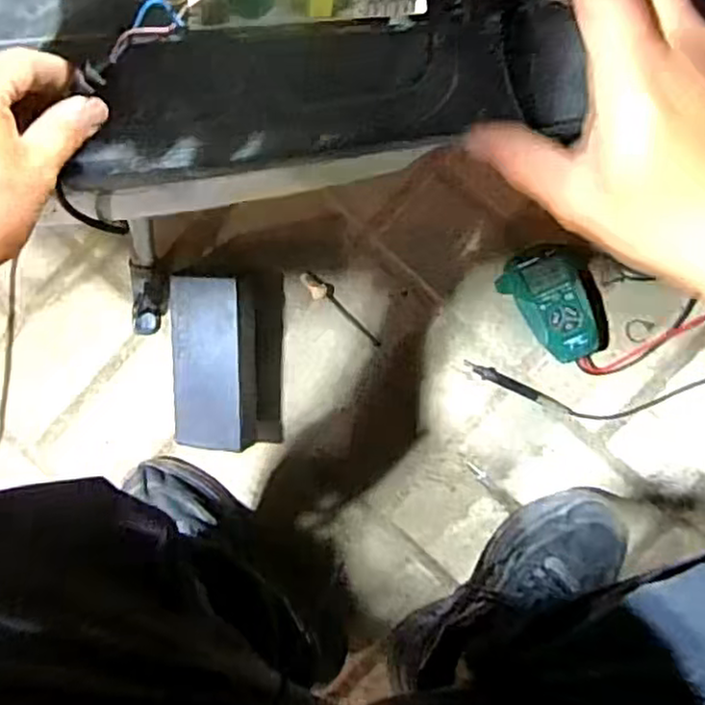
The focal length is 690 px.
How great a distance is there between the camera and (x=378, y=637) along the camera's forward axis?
763 mm

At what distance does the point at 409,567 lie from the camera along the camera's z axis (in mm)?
752

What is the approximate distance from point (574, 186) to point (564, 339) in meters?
0.434

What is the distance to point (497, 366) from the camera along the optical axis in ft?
2.358

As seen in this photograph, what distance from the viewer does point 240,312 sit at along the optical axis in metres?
0.638

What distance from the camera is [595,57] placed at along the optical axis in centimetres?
25.2

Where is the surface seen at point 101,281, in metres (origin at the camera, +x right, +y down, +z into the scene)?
(-0.253, -0.071, 0.663)

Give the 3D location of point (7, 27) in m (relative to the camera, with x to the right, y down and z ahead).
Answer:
(-0.185, -0.174, 0.329)

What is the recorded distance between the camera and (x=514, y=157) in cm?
29.2

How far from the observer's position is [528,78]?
0.348 m

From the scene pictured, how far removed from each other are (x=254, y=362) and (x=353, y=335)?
0.103 meters

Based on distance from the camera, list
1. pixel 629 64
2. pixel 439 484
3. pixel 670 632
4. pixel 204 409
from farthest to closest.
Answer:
pixel 439 484
pixel 204 409
pixel 670 632
pixel 629 64

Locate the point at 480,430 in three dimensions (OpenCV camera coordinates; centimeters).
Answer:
(12.4, 7.4, 73.5)

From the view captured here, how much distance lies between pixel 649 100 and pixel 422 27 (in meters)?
0.142

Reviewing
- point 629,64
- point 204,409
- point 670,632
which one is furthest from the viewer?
point 204,409

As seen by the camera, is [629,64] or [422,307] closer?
[629,64]

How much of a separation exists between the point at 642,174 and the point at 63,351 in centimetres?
59.5

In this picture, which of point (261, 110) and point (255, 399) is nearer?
point (261, 110)

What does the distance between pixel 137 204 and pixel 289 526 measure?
1.356 feet

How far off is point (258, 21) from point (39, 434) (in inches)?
21.52

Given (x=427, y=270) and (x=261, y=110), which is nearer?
(x=261, y=110)

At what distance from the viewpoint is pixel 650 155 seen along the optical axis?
10.06 inches

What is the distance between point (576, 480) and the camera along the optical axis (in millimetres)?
741
